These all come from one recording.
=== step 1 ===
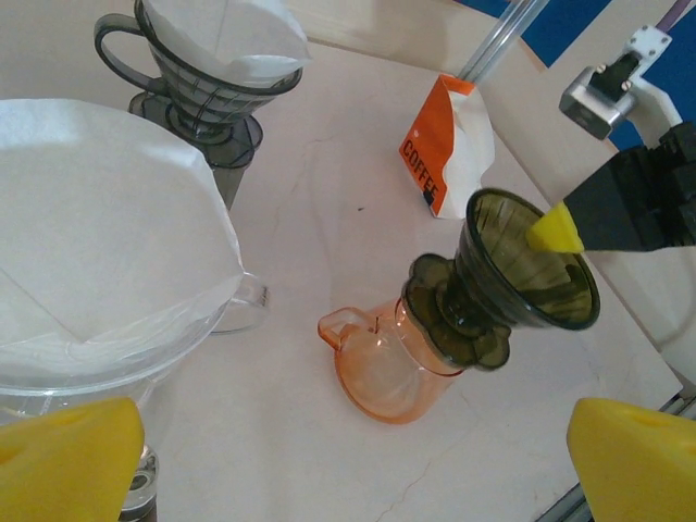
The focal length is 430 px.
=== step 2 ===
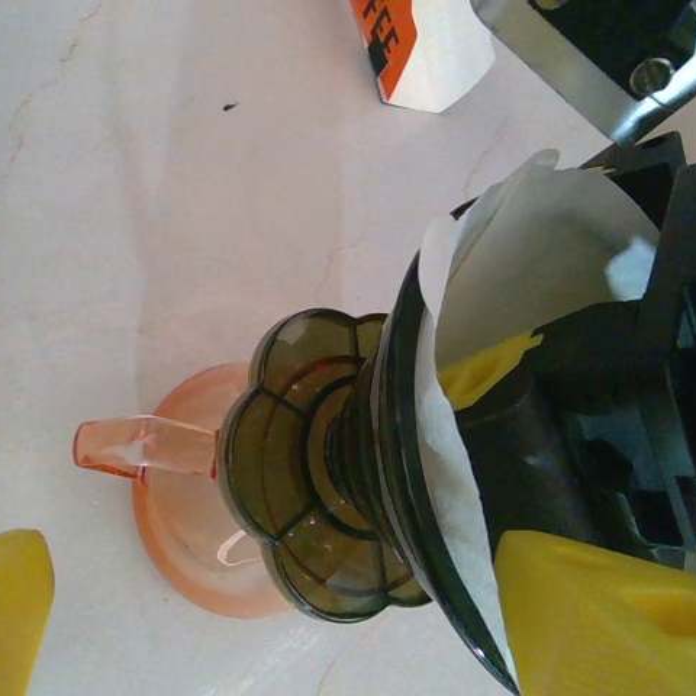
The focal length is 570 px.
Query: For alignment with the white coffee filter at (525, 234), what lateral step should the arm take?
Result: 5.2 cm to the right
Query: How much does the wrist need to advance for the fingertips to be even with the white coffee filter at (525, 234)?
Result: approximately 4.6 cm
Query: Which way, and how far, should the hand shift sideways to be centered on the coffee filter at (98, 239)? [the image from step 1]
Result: 9.1 cm to the left
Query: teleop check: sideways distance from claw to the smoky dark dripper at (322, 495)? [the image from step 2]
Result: 1.5 cm to the right
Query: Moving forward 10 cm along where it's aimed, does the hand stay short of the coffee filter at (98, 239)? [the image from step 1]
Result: nope
